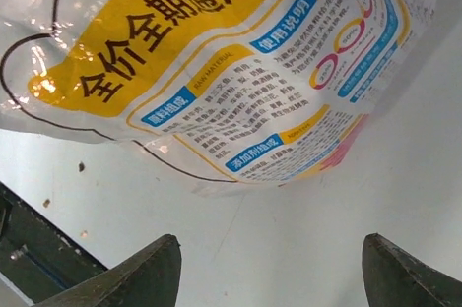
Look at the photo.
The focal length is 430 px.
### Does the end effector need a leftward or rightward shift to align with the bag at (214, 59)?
left

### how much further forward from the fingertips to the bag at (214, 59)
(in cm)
8.0 centimetres

